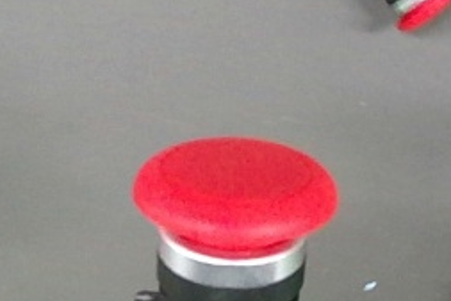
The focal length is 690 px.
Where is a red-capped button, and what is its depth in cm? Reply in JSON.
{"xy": [239, 198], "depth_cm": 13.1}
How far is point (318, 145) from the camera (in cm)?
40.3
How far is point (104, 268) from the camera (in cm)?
43.5
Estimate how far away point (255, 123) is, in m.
0.400
